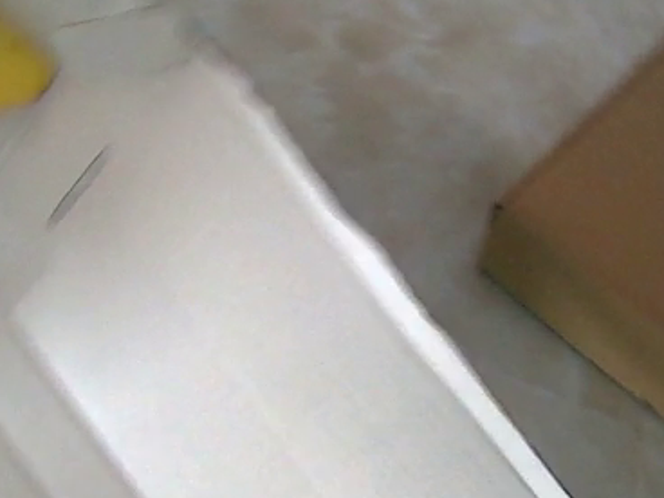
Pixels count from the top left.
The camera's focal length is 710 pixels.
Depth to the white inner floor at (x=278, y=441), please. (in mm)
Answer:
around 234 millimetres
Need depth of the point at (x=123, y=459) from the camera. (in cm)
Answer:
around 27.3 centimetres
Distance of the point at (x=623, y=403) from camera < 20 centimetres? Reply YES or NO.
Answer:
NO
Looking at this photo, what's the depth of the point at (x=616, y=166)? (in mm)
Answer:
around 331 millimetres
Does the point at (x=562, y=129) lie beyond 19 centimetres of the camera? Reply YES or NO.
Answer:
YES
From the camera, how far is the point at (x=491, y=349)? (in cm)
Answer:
around 34.3 centimetres
